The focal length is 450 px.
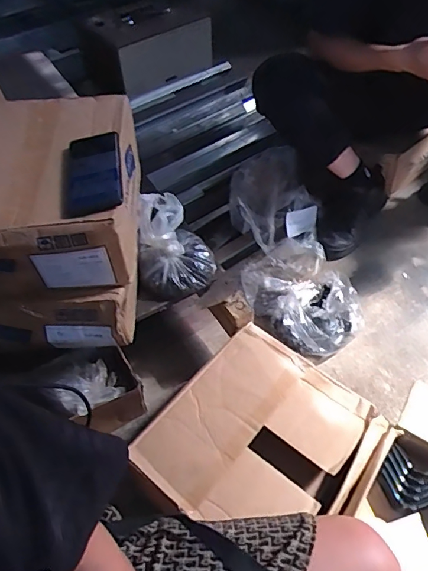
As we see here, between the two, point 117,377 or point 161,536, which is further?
point 117,377

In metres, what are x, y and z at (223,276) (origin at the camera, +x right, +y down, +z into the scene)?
(0.018, -0.016, 0.849)

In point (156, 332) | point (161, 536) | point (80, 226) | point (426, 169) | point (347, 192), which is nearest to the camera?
point (161, 536)

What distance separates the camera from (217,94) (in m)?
1.435

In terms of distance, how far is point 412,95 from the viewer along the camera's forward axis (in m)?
1.089

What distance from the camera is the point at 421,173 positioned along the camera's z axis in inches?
49.27

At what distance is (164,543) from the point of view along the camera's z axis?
0.502 metres

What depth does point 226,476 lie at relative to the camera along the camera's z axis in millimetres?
664

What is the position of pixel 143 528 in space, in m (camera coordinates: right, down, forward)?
(-0.081, 0.282, 0.523)

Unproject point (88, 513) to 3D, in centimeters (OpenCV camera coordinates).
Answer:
(-9.7, 17.7, 35.0)

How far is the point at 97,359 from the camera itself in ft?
2.714

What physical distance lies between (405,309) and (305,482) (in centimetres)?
49.0

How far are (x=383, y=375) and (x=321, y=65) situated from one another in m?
0.650

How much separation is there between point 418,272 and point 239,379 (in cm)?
56.5

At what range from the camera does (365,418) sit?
712mm

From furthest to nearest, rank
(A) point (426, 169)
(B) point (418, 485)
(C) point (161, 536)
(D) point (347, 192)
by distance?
1. (A) point (426, 169)
2. (D) point (347, 192)
3. (B) point (418, 485)
4. (C) point (161, 536)

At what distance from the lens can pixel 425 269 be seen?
106.0 centimetres

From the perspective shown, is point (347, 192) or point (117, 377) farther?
point (347, 192)

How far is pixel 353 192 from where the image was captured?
109.4 centimetres

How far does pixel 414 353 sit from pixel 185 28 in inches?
47.62

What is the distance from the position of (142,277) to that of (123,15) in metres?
1.151

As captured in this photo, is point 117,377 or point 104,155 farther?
point 117,377

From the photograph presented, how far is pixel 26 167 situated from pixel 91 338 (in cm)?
27.2
